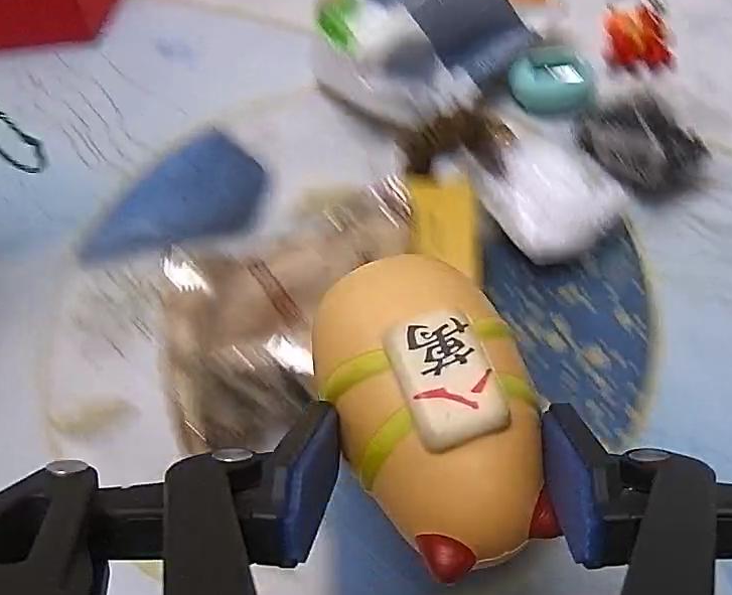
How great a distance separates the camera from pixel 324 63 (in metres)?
0.345

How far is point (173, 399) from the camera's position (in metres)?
0.260

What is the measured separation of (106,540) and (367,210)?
20.3cm

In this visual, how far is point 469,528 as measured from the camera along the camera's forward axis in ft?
0.414

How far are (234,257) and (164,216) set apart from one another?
0.072 metres

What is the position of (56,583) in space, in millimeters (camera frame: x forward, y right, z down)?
(68, -32, 29)

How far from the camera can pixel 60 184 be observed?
0.359 meters

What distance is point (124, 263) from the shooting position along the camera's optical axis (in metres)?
0.325

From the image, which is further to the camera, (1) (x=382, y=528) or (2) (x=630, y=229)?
(2) (x=630, y=229)

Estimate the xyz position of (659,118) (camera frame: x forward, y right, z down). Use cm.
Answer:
(30.3, 12.7, -7.7)

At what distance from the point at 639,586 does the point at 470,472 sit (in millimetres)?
63

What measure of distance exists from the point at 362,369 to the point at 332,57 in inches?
8.83

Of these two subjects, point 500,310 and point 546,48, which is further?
point 546,48

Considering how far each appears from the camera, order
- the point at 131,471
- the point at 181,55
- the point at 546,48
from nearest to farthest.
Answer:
the point at 131,471 → the point at 546,48 → the point at 181,55

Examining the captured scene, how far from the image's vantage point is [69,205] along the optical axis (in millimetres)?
349

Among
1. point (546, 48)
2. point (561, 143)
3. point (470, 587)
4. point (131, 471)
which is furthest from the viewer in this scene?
point (546, 48)

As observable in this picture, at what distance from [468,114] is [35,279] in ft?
0.682

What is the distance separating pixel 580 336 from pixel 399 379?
0.159 meters

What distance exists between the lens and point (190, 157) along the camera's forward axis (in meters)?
0.358

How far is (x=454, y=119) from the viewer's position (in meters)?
0.289

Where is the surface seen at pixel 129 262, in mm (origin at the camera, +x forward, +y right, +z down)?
(325, -106, -15)

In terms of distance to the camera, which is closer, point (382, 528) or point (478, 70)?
point (382, 528)

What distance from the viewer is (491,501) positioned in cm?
12.7
